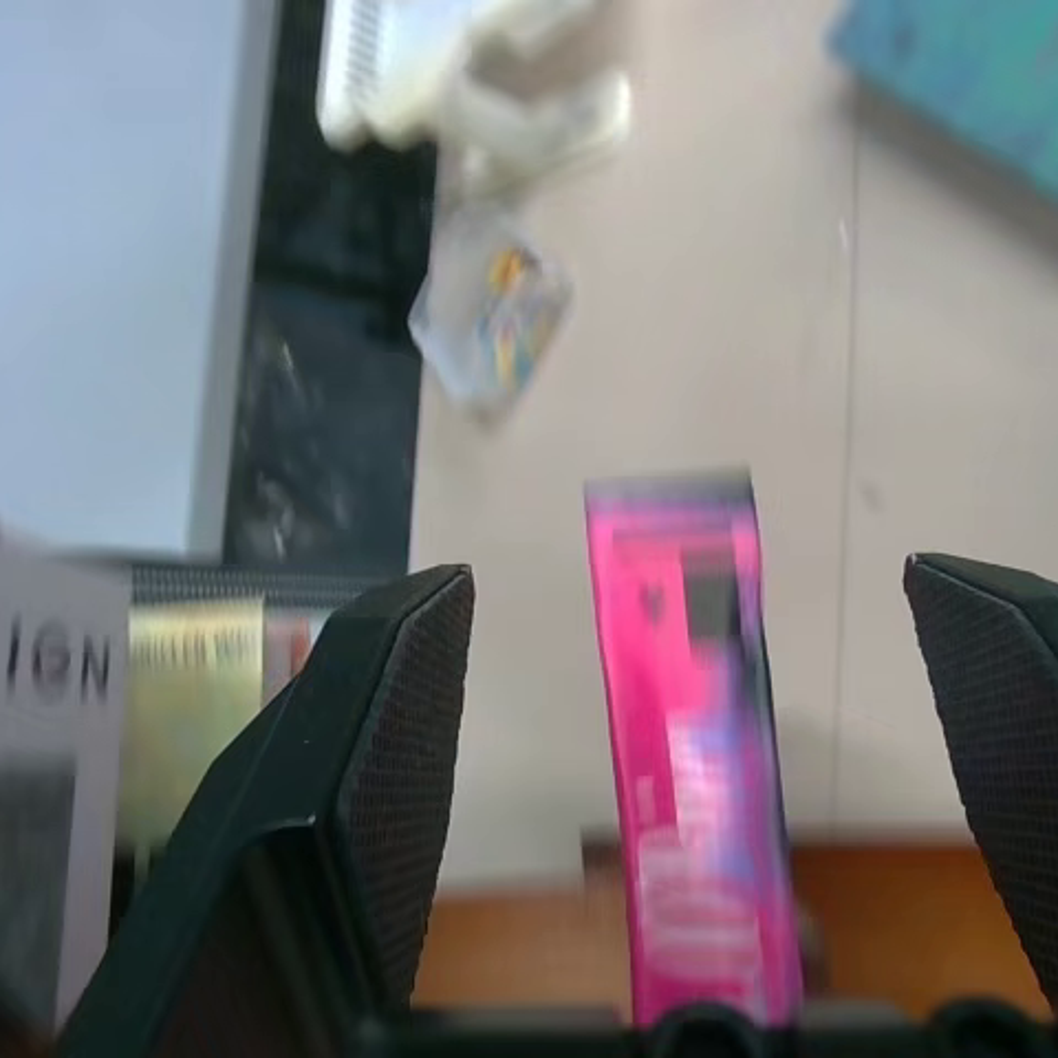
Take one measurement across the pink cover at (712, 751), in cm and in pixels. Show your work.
Actual size ≈ 2.2 cm
Edge pixels: (616, 761), (774, 746)
Apparent size = √((774 - 616)² + (761 - 746)²) = 159 px
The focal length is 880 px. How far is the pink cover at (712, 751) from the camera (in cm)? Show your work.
Distance from the camera = focal length × actual size / apparent size = 880 × 2.2 / 159 = 12.2 cm
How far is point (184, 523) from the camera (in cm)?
71.3
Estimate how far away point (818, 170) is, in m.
0.388
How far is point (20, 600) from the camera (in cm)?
15.6
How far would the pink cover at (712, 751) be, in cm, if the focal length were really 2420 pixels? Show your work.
Distance from the camera = focal length × actual size / apparent size = 2420 × 2.2 / 159 = 33.5 cm
